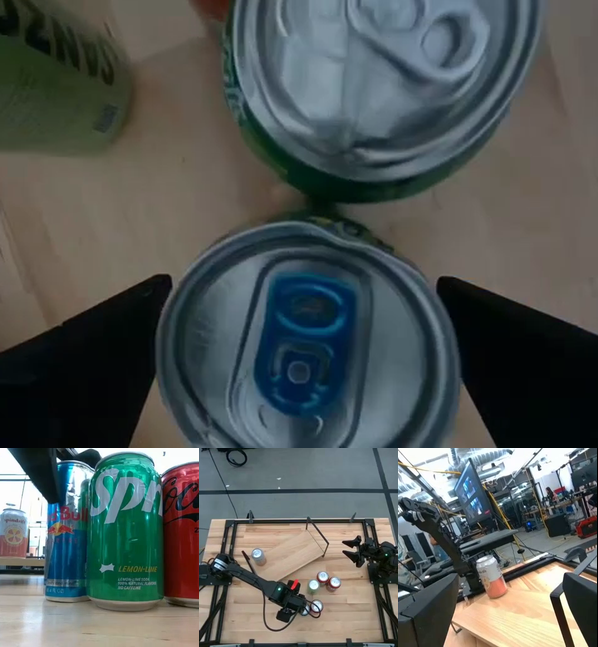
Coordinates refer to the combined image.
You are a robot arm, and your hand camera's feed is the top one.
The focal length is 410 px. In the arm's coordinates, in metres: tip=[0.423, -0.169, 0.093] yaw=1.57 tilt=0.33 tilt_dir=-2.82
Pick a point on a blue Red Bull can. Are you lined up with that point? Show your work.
Blue Red Bull can: pixel (300, 354)
Where the gripper would land: (309, 296)
Offset right in the picture ~ 0.000 m
Offset up in the picture ~ -0.001 m
Picture right, in the arm's axes = (cos(yaw), sin(yaw)) = (cos(1.57), sin(1.57)) = (0.001, 1.000)
Picture up, in the arm's axes = (-sin(yaw), cos(yaw)) = (-1.000, 0.001)
Move = offset right * picture right + offset up * picture up = 0.000 * (0.001, 1.000) + (-0.001) * (-1.000, 0.001) = (0.001, 0.000) m
Goal = tip + move = (0.423, -0.169) + (0.001, 0.000) = (0.424, -0.169) m
Length of the move = sqrt(0.001**2 + 0.000**2) = 0.001 m
Lined up (within 0.02 m)? 0.001 < 0.02, so yes
